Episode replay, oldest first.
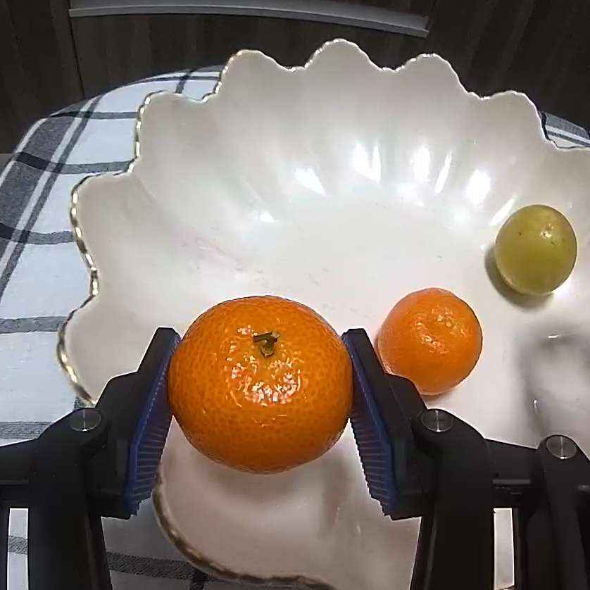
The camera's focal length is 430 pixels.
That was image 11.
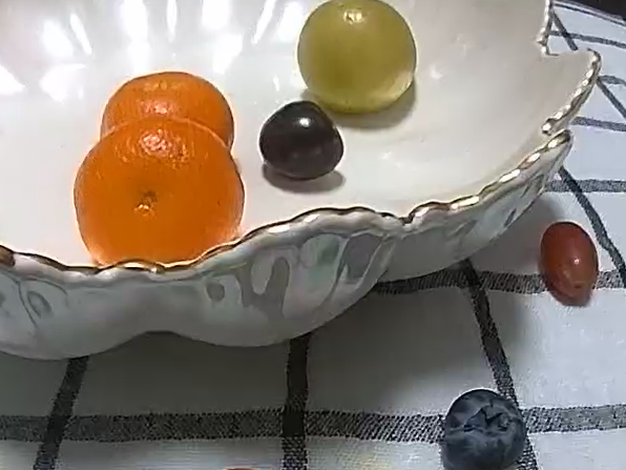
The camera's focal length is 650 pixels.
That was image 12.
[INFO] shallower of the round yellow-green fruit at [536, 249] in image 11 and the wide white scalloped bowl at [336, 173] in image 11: the round yellow-green fruit
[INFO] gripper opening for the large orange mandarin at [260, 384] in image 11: 4.2 cm
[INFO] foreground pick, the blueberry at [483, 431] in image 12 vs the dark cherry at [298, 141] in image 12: the blueberry
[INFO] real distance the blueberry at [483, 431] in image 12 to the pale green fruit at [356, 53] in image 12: 14.9 cm
